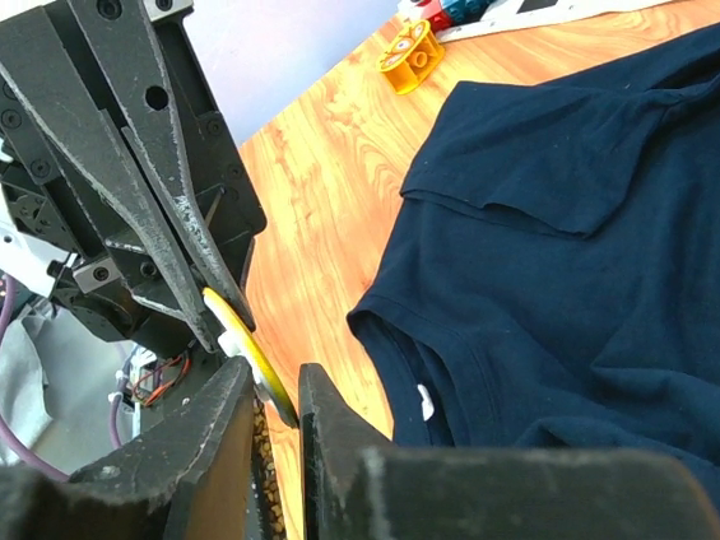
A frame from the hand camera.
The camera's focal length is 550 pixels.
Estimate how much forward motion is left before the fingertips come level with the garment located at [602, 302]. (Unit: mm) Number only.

106

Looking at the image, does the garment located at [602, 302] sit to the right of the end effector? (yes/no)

yes

